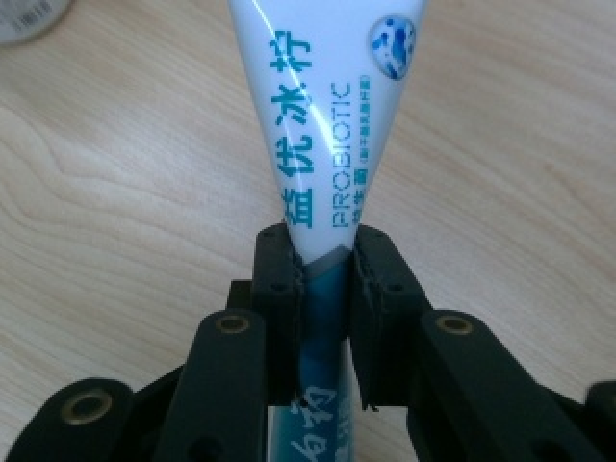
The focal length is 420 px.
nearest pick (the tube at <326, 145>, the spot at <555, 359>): tube at <326, 145>
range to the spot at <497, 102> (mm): 195
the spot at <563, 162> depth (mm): 192
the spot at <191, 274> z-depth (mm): 177
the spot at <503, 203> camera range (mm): 187
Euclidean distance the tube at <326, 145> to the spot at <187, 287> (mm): 120
